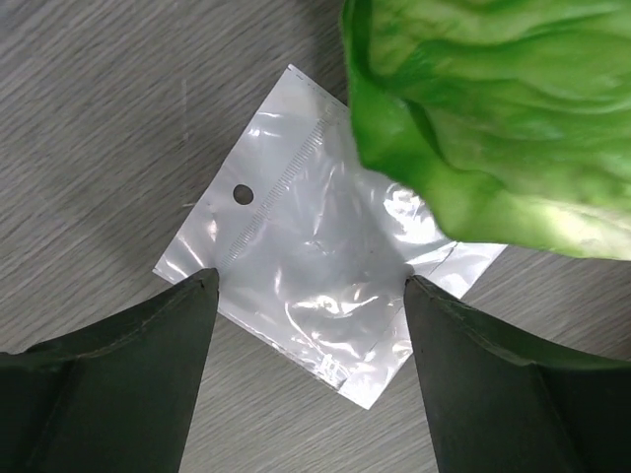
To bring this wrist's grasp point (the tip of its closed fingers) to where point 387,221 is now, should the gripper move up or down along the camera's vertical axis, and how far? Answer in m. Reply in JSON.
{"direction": "up", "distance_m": 0.024}

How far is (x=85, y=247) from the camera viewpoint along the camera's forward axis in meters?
0.147

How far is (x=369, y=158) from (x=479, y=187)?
0.112ft

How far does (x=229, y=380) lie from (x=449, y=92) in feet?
0.462

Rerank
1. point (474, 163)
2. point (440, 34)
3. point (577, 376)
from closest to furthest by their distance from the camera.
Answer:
point (577, 376) → point (440, 34) → point (474, 163)

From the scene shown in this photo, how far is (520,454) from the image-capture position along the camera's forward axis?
70mm

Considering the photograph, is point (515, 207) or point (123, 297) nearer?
point (515, 207)

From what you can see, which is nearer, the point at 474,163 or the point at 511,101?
the point at 511,101

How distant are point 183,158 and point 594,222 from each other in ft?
0.436

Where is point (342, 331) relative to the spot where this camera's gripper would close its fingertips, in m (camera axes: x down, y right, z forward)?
(0.022, 0.013, 0.011)

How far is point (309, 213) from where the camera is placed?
145 millimetres

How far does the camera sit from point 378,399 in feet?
0.563

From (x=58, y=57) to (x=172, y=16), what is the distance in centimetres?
4.1

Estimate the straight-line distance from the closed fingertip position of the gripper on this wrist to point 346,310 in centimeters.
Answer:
2.1

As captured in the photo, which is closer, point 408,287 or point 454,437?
point 454,437

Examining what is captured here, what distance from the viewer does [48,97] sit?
0.430ft

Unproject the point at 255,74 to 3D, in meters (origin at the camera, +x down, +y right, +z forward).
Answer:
(-0.055, -0.021, 0.132)

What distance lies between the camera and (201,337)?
5.15 inches

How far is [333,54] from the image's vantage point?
13.1cm

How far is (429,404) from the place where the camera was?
4.68 inches

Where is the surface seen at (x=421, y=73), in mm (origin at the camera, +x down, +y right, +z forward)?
(-37, 24, 88)

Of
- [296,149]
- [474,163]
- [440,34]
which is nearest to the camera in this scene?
[440,34]

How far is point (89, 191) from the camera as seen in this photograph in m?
0.141

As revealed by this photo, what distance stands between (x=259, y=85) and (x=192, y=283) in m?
0.071

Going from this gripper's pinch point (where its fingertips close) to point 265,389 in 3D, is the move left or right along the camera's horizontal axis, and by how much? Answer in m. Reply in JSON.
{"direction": "left", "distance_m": 0.020}

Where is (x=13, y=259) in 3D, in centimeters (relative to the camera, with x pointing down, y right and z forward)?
(0.9, -11.7, 14.7)

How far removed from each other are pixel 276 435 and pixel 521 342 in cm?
13.1
